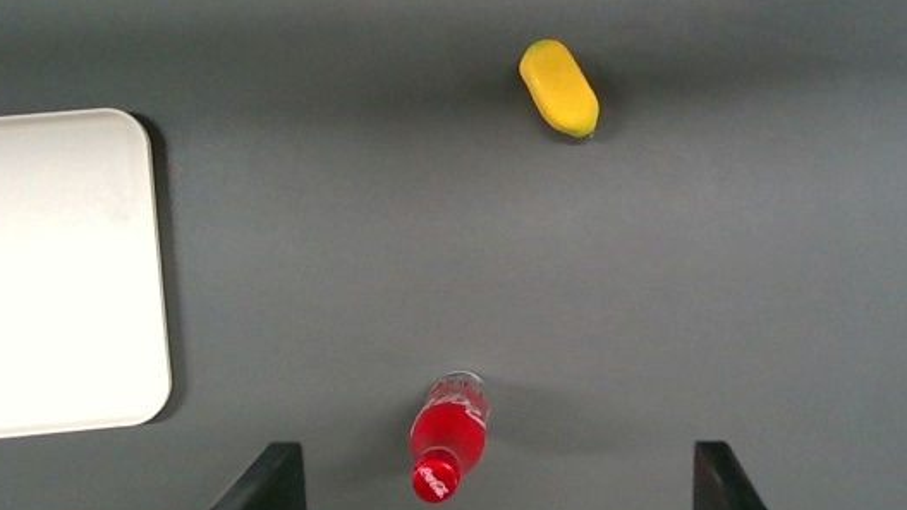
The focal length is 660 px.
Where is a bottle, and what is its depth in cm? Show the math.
Location: (450, 425)
Edge pixels: (411, 437), (485, 437)
Size in the image = 485 − 411 = 74 px
True size ≈ 5.1 cm
Depth = focal length × true size / size in the image = 660 × 5.1 / 74 = 45.5 cm
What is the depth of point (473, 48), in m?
0.57
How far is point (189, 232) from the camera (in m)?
0.56
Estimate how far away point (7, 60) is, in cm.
55.7
